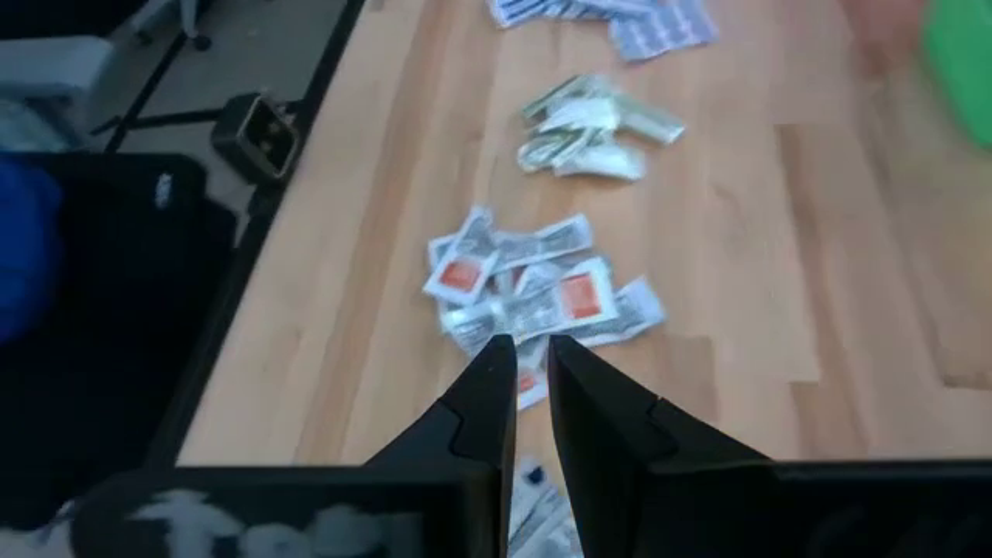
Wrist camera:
[request] length the white packet at 459,276 please
Report lengths in centimetres.
[reply] 5
[request] Could you tell me how far apart the green bin at 963,56 and the white packet at 459,276 really are in centimetres?
[reply] 28
[request] What's the camera's distance to the white packet at 459,276 in centimetres?
[reply] 28
